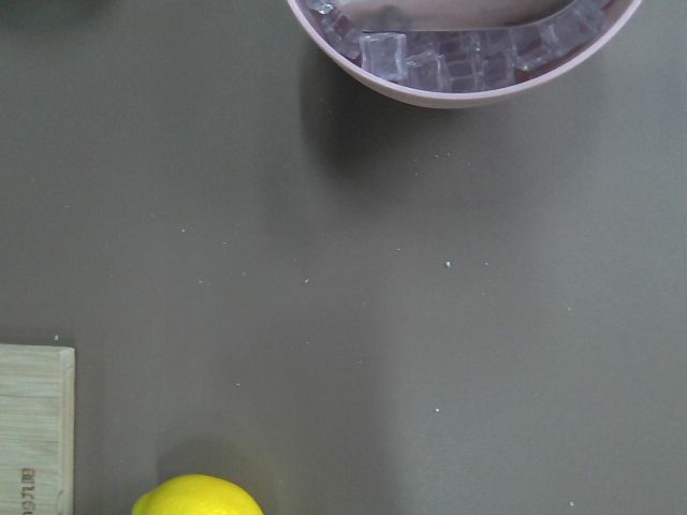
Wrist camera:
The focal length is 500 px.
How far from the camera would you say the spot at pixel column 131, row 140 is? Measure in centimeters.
36.7
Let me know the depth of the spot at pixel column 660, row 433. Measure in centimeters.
32.4
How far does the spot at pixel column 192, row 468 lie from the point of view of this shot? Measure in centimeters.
35.8
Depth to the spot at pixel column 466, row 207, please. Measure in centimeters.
33.9
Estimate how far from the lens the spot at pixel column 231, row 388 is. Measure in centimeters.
35.5
